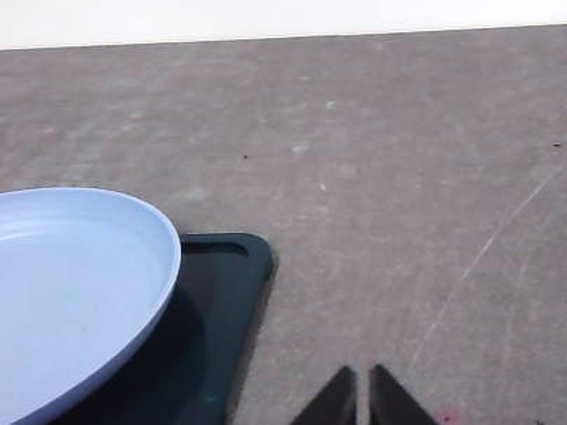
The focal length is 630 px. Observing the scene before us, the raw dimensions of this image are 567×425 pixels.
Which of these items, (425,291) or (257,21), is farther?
(257,21)

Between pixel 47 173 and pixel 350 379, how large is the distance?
42.5 centimetres

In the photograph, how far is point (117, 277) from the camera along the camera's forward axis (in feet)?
1.137

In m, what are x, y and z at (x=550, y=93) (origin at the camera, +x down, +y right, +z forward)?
(-0.102, 0.226, 0.522)

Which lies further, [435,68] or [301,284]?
[435,68]

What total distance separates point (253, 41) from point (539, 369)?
553mm

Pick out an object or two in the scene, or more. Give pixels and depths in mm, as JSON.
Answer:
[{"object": "black tray", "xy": [187, 404], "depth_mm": 274}, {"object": "blue plate", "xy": [27, 305], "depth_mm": 343}]

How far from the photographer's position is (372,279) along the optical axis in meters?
0.338

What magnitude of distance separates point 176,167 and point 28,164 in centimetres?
11.8

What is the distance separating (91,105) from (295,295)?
355 mm

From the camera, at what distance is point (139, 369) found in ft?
0.973

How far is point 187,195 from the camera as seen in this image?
0.442m

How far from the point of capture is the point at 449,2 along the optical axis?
68.2 centimetres

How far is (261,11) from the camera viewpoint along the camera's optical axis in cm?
72.2

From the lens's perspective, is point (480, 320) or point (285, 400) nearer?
point (285, 400)

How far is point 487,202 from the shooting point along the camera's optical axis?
1.277ft

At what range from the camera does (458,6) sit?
26.88 inches

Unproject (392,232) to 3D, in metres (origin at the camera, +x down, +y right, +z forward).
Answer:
(0.012, 0.065, 0.374)
